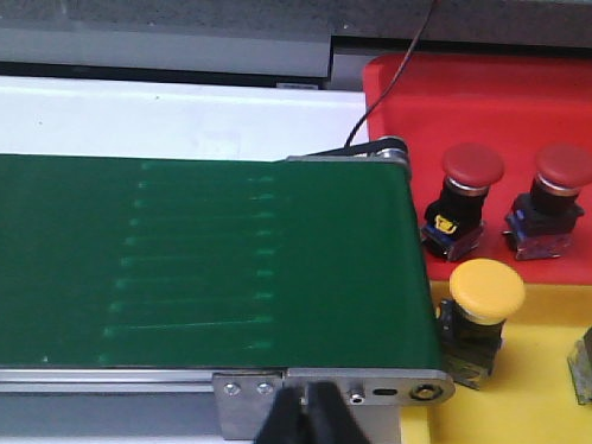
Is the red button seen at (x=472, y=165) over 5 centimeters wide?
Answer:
No
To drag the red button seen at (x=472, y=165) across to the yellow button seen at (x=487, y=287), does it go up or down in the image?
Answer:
down
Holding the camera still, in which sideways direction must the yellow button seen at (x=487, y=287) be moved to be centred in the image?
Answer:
left
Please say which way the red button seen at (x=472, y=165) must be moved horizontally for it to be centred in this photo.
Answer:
left
